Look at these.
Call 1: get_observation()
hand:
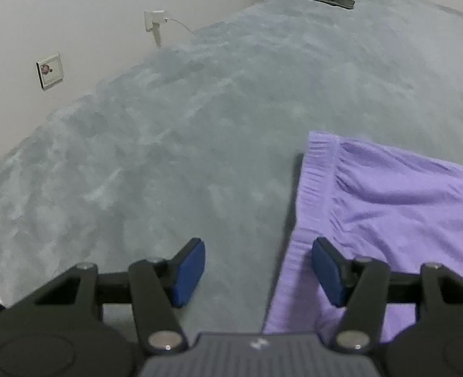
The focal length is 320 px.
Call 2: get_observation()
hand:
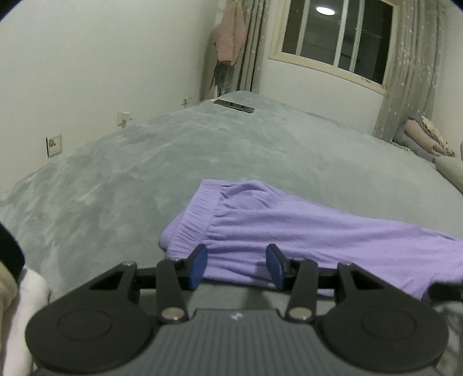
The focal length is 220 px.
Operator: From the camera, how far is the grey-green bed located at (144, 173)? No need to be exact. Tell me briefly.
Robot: Looks like 244 millimeters.
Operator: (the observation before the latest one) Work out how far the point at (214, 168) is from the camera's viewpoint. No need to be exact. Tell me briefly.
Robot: Depth: 232 millimeters.
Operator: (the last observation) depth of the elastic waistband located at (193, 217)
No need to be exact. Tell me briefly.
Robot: Depth: 156 millimeters.
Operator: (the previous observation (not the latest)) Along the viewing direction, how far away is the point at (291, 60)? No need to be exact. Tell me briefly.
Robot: About 373 millimeters from the camera.
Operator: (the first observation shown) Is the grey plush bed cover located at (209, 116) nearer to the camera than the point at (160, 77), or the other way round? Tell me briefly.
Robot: The grey plush bed cover located at (209, 116) sits closer.
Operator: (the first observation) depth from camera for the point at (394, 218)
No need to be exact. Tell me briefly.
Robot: Close to 196 millimeters.
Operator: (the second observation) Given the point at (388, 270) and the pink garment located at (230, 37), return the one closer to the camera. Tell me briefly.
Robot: It looks like the point at (388, 270) is nearer.
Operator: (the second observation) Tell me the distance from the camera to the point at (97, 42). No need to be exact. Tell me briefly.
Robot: Looks like 674 millimeters.
